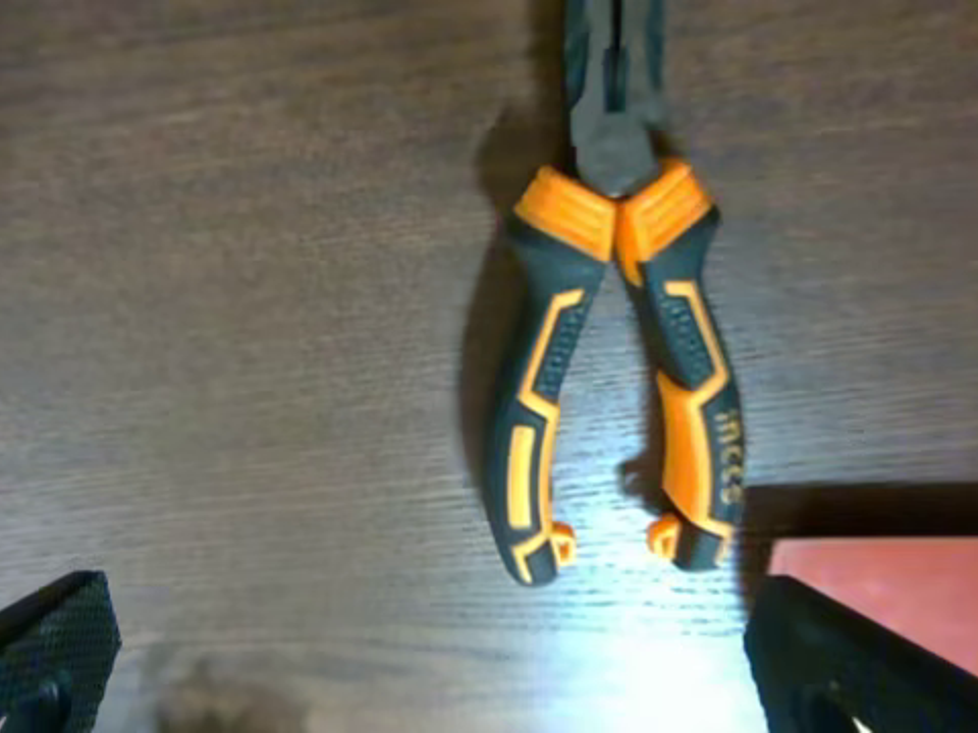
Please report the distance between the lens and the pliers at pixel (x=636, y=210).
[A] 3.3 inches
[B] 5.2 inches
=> B
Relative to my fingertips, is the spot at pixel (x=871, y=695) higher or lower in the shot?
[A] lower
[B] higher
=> A
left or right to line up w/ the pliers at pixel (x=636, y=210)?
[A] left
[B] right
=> B
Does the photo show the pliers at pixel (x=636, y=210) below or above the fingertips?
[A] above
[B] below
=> A
